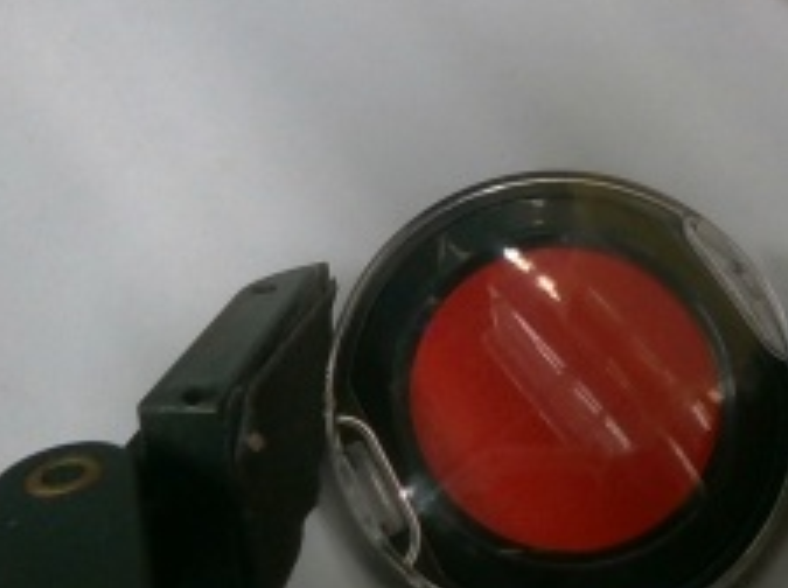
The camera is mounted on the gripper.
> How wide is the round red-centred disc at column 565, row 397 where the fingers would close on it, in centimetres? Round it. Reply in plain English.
Width-wise, the round red-centred disc at column 565, row 397 comes in at 3 centimetres.
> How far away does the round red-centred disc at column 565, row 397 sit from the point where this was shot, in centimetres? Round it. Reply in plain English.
From the look of it, the round red-centred disc at column 565, row 397 is 8 centimetres from the camera.
